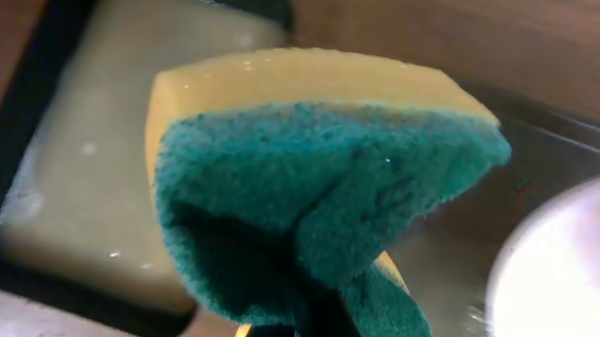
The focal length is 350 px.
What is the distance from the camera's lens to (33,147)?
284 millimetres

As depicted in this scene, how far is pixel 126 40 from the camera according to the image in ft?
0.983

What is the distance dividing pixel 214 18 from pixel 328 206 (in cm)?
28.4

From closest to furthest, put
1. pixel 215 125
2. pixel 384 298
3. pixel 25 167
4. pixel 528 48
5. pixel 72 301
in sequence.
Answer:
1. pixel 215 125
2. pixel 384 298
3. pixel 72 301
4. pixel 25 167
5. pixel 528 48

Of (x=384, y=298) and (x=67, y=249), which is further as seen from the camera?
(x=67, y=249)

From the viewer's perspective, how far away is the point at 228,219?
0.065m

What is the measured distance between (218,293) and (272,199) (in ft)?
0.072

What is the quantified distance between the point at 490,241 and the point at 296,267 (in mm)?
259

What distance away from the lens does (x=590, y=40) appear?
305 mm

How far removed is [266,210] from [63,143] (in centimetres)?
29.2

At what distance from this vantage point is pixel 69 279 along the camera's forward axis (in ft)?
0.891

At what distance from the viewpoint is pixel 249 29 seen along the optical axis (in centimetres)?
30.0

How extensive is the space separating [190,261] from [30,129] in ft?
0.961

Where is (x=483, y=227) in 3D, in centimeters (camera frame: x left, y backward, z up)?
(-15.2, -27.9, -4.9)

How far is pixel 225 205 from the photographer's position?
0.062 meters

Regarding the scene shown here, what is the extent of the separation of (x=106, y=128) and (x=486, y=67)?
33.2 centimetres

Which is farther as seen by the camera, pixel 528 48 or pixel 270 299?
pixel 528 48

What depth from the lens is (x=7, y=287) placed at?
0.815ft

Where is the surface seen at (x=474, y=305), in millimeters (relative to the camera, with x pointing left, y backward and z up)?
(-140, -271, -110)

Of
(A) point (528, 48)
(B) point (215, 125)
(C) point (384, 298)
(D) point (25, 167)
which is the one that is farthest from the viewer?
(A) point (528, 48)

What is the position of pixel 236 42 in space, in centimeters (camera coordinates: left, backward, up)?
(5.4, -29.8, 10.9)

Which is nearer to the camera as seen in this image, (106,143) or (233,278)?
(233,278)

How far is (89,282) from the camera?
272mm
